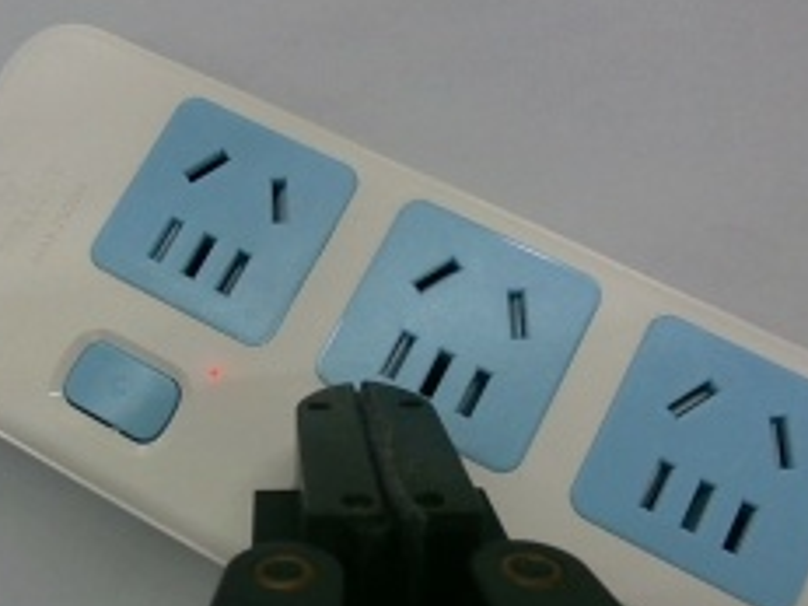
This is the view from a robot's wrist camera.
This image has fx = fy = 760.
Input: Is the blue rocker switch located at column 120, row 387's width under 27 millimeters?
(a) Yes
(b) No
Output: a
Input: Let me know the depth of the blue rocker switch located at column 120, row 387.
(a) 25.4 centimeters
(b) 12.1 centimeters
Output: b
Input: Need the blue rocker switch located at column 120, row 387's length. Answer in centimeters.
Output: 1.8 centimeters
